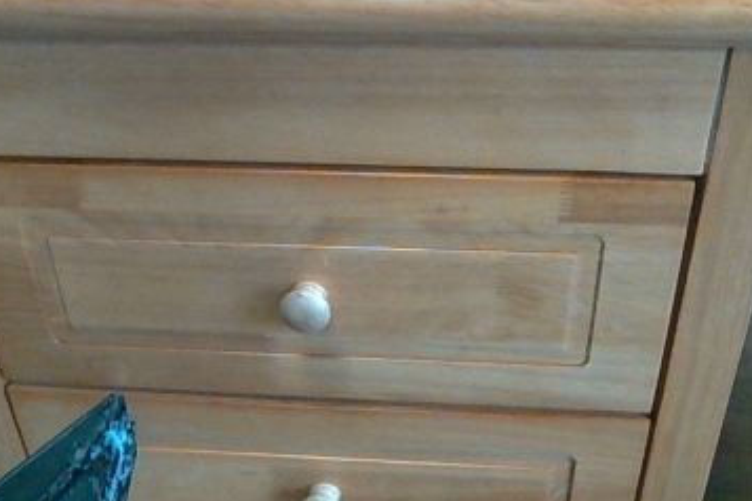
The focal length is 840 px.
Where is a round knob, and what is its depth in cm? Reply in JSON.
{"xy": [304, 310], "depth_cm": 42.5}
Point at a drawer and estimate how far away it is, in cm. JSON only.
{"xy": [464, 289], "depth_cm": 42.7}
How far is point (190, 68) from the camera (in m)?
0.370
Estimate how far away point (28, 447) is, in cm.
51.6
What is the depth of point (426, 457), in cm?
49.5
